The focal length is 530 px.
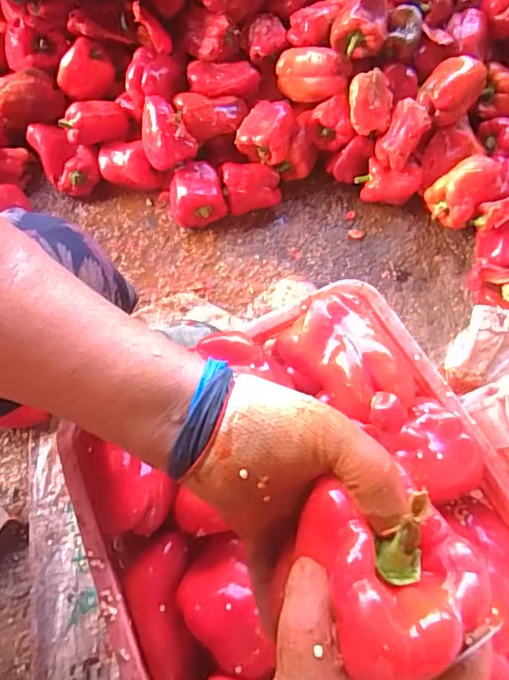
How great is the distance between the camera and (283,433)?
0.957ft

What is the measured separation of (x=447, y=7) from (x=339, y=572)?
1020 mm

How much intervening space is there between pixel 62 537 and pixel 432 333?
0.609 metres

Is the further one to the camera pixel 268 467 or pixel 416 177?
pixel 416 177

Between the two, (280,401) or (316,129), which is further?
(316,129)

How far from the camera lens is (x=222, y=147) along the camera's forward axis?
2.913 feet

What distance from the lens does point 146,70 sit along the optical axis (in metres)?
0.820

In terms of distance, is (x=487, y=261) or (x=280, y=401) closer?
(x=280, y=401)

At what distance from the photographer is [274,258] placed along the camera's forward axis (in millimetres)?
888

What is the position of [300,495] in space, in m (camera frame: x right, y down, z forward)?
(0.025, 0.083, 0.316)

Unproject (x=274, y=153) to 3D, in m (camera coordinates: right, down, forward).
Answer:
(0.033, -0.314, 0.846)

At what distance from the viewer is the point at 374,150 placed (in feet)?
2.842

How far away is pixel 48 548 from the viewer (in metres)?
0.728

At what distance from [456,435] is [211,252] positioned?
508mm

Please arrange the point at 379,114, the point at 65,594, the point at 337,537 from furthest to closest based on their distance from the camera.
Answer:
1. the point at 379,114
2. the point at 65,594
3. the point at 337,537

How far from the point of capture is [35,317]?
0.937 feet

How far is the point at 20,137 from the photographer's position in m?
0.864

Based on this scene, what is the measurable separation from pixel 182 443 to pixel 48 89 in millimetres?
770

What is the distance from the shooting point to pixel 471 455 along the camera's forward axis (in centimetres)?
50.4

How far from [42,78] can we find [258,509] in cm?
82.5

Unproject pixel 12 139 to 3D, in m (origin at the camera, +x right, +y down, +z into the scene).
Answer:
(-0.428, -0.355, 0.866)

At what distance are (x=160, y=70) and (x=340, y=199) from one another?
38.8 centimetres

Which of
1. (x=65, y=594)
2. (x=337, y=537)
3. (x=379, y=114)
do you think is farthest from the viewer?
(x=379, y=114)
